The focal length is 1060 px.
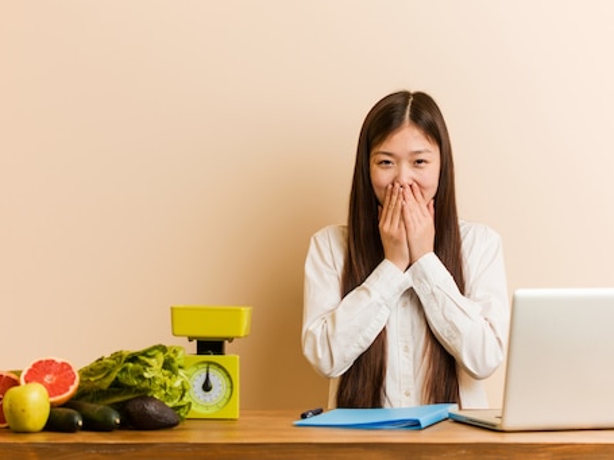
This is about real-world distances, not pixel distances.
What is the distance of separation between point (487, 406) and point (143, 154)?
4.18ft

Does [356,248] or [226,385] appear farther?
[356,248]

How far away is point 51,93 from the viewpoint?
325 cm

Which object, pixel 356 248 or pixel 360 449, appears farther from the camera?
pixel 356 248

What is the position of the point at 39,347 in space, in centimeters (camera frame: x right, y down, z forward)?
(-81, 36, 324)

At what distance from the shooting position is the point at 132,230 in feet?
10.6

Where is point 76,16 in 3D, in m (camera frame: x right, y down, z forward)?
(-0.70, -0.65, 3.24)

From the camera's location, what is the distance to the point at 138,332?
128 inches

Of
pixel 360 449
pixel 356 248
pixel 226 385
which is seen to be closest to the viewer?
pixel 360 449

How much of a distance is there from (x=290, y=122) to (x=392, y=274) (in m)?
0.78

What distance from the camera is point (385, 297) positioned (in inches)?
104

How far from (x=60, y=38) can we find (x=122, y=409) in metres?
1.58

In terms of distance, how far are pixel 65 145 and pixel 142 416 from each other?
1.47 meters

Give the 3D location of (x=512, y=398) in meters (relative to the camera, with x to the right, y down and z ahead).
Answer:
(0.37, 0.31, 1.92)

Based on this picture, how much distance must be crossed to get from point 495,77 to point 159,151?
3.47 feet

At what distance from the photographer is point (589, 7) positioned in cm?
327

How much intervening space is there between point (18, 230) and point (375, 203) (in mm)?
1129

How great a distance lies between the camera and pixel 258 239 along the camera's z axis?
326 cm

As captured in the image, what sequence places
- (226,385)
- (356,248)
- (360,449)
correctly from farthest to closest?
1. (356,248)
2. (226,385)
3. (360,449)

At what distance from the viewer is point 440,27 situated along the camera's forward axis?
326cm

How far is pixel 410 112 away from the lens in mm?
2823

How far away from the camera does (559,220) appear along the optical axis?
3.28m

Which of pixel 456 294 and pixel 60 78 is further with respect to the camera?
pixel 60 78
